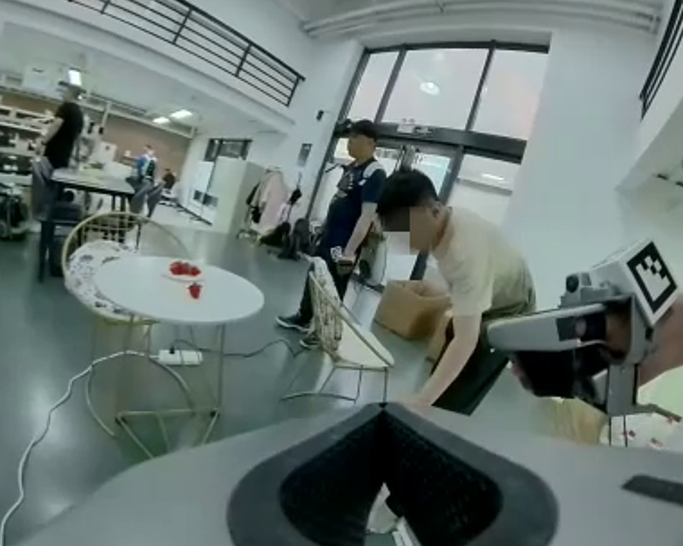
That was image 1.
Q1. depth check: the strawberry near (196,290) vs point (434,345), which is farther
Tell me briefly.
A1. The farther one is point (434,345).

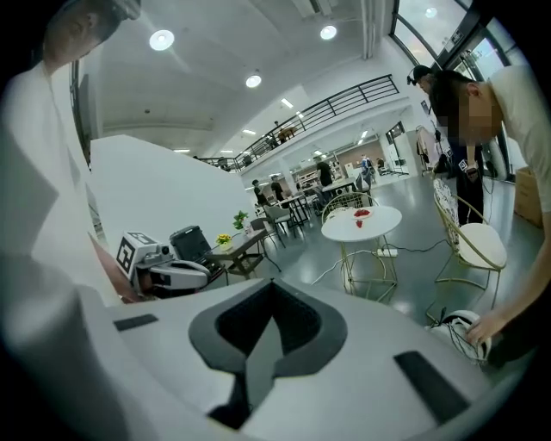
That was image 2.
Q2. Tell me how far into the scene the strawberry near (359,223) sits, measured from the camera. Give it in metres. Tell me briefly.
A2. 0.68 meters.

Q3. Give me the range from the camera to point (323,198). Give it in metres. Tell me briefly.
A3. The depth is 2.53 meters.

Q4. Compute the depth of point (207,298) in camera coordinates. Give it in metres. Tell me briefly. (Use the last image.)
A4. 0.06 meters from the camera.

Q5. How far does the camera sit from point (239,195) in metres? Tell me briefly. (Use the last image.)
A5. 4.43 meters from the camera.

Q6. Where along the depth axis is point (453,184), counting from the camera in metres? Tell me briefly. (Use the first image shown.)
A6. Somewhere near 3.63 meters.

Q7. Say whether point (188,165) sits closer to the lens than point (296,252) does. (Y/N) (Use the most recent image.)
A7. N.

